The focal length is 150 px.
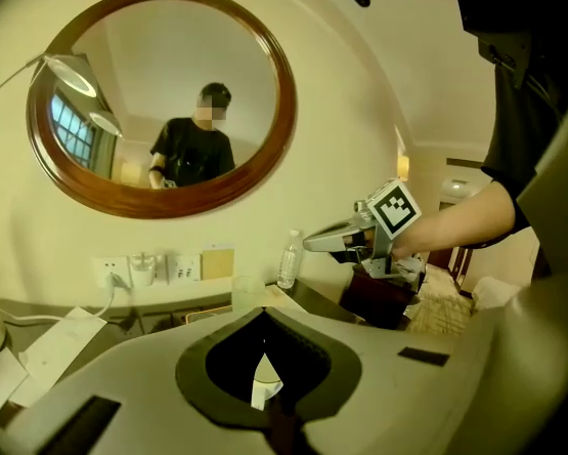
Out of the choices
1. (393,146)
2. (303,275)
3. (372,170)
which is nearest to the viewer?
(303,275)

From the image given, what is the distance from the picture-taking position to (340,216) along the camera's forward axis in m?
0.867

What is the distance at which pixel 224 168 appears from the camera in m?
0.378

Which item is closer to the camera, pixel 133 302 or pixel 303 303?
pixel 133 302

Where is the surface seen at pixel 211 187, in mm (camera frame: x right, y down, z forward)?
(-182, -104, 358)

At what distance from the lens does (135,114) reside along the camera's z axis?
0.210 m

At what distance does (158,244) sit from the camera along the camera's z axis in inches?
12.23

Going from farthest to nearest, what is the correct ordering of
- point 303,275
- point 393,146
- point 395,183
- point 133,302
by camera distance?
point 393,146, point 303,275, point 133,302, point 395,183

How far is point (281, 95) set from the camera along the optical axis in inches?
17.39

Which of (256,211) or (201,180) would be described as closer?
(201,180)

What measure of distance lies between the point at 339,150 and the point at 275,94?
0.436 metres

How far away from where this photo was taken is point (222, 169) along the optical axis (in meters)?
0.375

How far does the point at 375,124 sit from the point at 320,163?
91.4 cm

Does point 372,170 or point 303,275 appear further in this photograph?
point 372,170

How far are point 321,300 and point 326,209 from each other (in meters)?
0.425

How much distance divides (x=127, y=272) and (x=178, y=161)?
30.4 centimetres

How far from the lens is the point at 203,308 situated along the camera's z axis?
416 mm

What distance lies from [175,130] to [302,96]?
507mm

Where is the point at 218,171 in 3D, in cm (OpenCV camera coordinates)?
(-16.8, -14.8, 36.9)

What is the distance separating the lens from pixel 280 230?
0.576m

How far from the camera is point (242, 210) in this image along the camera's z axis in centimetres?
45.4

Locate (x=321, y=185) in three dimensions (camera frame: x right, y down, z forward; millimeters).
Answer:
(174, -188, 694)

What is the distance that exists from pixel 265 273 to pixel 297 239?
0.175 meters
